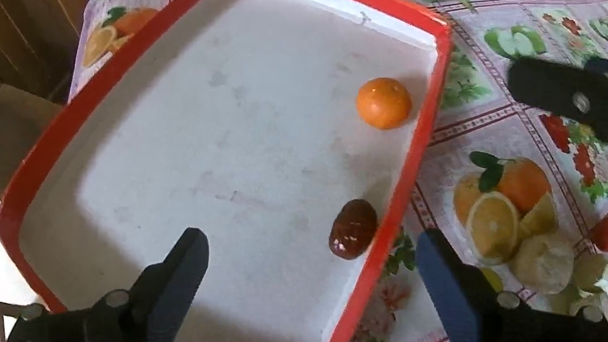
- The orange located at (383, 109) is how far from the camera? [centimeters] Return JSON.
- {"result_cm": 18.4}
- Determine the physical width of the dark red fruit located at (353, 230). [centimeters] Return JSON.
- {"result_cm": 2.1}
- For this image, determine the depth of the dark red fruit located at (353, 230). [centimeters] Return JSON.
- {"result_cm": 15.3}
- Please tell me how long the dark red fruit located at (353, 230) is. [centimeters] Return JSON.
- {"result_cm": 3.1}
